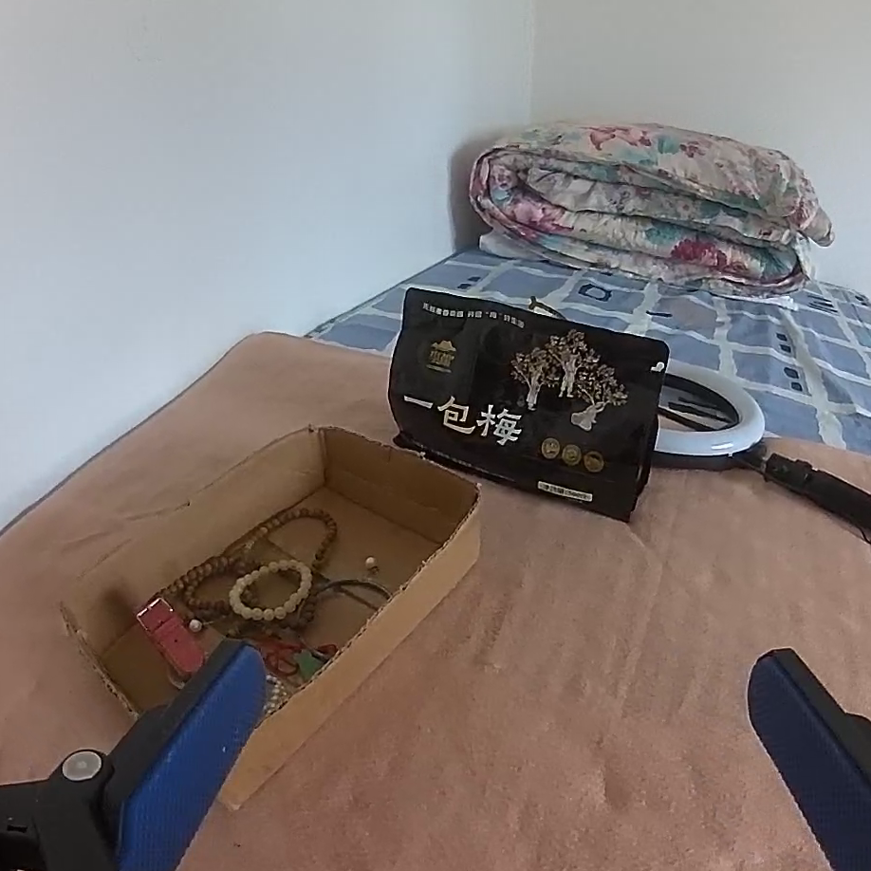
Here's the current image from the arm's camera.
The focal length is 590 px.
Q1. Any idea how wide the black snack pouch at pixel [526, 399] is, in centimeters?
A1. 14.6 cm

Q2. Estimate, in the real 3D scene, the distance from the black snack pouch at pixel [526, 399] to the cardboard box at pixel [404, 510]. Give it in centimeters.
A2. 13.5 cm

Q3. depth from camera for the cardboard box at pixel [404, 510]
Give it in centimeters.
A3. 44.6 cm

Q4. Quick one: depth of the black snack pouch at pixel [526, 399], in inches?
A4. 19.0 in

